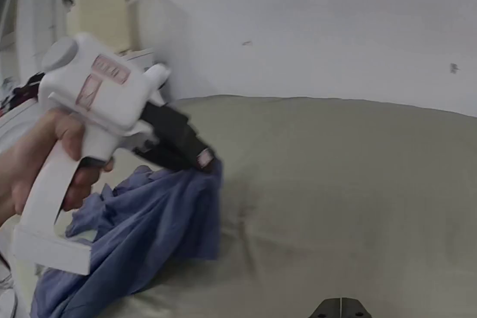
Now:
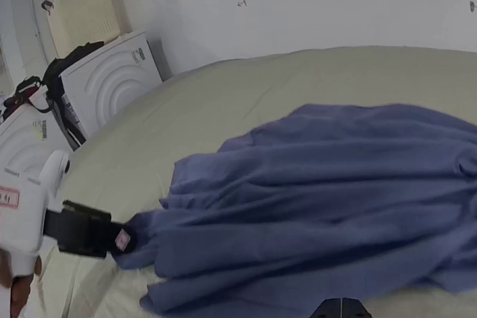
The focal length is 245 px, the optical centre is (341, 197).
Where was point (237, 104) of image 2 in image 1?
[234, 147]
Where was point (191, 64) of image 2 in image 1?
[192, 92]
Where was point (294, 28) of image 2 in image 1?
[290, 74]
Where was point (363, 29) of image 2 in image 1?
[353, 83]
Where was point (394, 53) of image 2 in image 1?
[376, 110]
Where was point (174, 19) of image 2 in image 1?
[183, 45]
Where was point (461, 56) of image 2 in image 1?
[435, 117]
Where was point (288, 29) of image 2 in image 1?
[285, 74]
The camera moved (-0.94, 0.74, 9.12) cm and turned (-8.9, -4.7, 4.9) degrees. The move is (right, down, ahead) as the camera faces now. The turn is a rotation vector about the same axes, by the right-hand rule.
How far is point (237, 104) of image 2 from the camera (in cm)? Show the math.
Same point in image 1: (234, 147)
Lens distortion: too large to triangulate
Estimated depth ≈ 49.5 cm
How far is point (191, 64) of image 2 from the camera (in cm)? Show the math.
Same point in image 1: (192, 92)
Lens distortion: too large to triangulate
Estimated depth ≈ 109.9 cm
